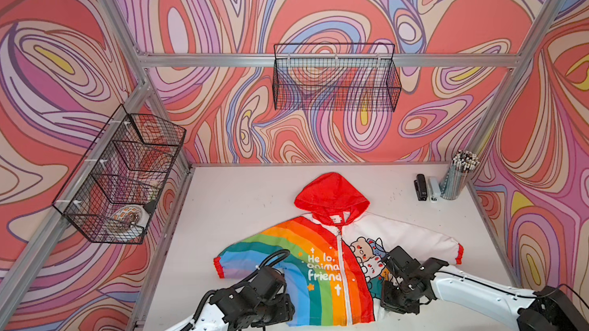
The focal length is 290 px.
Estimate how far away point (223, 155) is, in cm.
123.1
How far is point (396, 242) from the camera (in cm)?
98.7
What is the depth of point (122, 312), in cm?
84.8
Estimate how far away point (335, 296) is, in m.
0.86
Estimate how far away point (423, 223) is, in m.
1.04
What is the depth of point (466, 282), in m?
0.55
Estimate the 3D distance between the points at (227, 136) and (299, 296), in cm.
67.7
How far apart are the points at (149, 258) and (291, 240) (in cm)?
49.3
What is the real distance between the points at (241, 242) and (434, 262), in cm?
61.2
